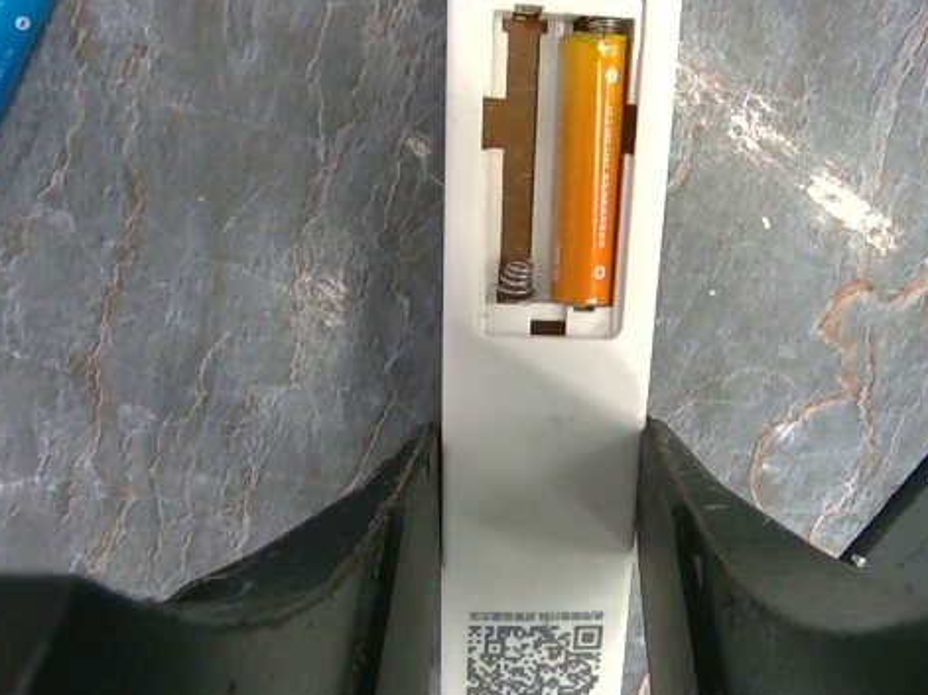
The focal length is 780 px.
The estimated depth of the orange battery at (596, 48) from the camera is 11.5 cm.
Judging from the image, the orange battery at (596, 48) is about 4.4 cm long.
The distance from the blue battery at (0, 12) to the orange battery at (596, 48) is 9.1 cm.
